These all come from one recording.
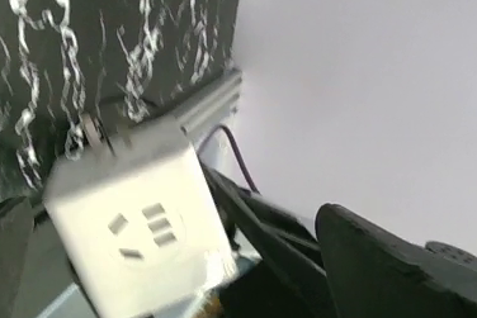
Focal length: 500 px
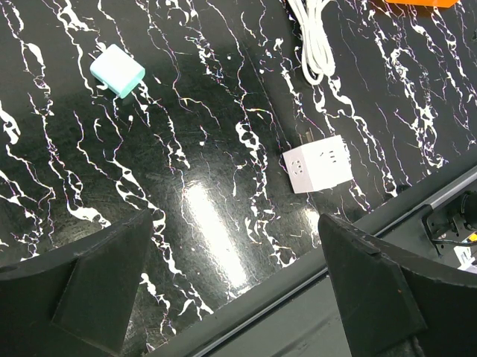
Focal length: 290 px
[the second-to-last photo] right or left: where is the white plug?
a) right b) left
b) left

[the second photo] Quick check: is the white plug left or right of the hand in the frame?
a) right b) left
a) right

